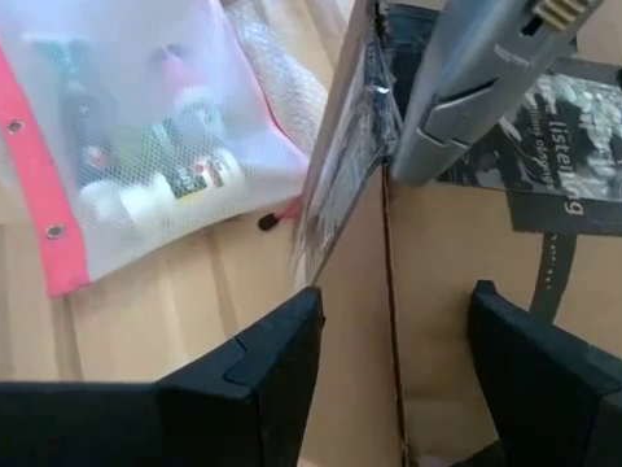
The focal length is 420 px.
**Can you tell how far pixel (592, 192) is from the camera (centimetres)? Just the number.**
12.9

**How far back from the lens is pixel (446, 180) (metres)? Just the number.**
0.119

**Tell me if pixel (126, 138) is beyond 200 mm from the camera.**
yes

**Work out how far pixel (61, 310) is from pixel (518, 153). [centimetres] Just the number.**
33.7

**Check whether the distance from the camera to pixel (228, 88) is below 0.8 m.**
yes

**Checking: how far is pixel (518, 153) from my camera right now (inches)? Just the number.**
5.0

